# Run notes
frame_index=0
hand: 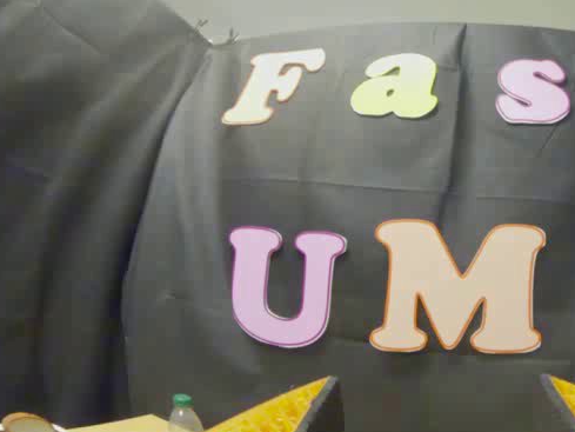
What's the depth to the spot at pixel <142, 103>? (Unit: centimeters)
106.6 centimetres
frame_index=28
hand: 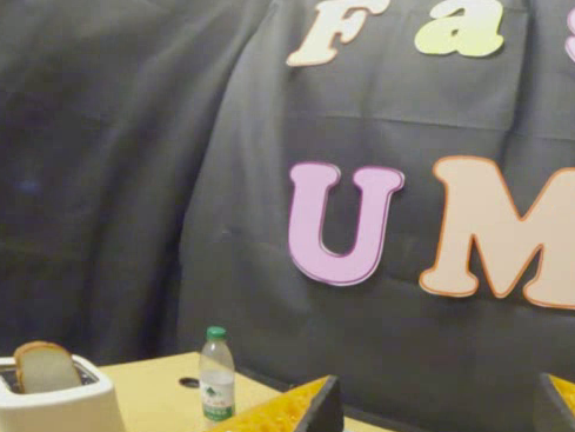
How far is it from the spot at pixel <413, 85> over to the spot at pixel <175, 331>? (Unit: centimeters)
98.3 centimetres
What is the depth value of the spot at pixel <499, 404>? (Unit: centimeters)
55.1 centimetres
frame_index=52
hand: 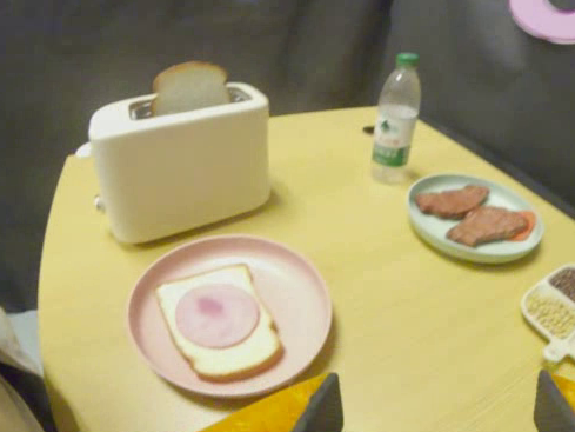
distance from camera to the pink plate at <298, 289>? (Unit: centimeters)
39.6 centimetres
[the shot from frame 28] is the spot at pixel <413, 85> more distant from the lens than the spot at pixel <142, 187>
no
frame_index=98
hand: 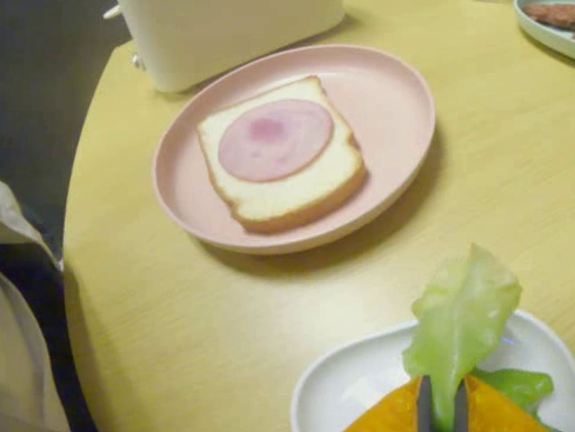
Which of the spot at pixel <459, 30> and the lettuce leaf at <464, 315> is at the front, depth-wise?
the lettuce leaf at <464, 315>
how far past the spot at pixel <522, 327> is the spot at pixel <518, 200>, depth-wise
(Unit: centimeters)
4.7 centimetres
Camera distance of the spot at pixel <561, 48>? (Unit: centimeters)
25.9 centimetres
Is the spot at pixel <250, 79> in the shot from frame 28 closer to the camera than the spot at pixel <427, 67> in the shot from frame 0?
no
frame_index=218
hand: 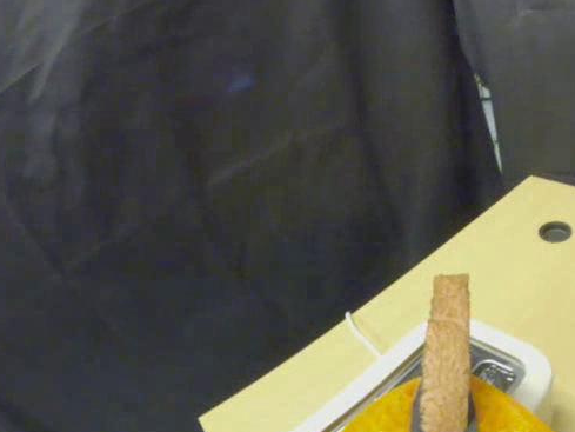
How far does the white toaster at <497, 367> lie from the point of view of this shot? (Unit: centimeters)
20.4 centimetres
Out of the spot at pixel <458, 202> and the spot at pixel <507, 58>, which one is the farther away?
the spot at pixel <458, 202>
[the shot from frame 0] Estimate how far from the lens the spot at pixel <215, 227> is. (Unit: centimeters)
92.1 centimetres
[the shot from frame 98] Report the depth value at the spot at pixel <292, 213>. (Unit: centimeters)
22.5 centimetres
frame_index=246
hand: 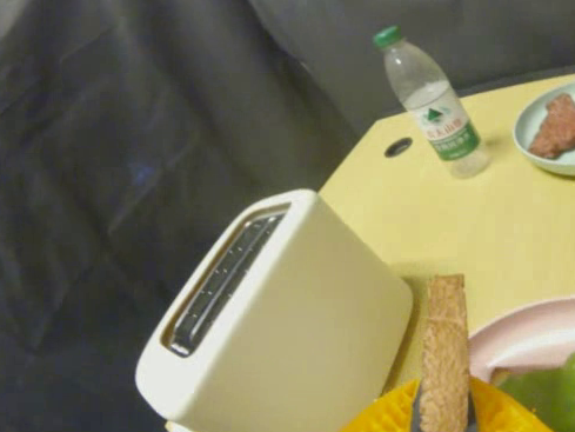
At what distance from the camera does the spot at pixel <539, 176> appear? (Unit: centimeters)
34.9 centimetres
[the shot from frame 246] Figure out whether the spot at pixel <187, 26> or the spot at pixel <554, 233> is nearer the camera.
the spot at pixel <554, 233>
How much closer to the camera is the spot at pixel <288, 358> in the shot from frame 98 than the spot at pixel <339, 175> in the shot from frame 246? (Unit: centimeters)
50.5 centimetres
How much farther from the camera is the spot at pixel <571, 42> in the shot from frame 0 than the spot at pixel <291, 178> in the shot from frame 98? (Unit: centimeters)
41.4 centimetres
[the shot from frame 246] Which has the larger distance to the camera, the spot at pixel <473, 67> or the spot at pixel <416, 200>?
the spot at pixel <473, 67>
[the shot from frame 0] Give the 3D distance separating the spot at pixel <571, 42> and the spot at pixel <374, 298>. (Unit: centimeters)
82.7 centimetres
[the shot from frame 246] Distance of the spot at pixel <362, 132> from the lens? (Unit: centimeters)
90.2 centimetres
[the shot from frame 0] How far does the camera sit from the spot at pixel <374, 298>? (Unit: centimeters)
71.5 centimetres
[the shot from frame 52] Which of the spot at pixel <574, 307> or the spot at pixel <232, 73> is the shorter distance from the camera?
the spot at pixel <574, 307>
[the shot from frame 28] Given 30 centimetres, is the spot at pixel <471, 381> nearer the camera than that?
no
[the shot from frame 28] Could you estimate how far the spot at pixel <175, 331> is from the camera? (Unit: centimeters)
108.9 centimetres
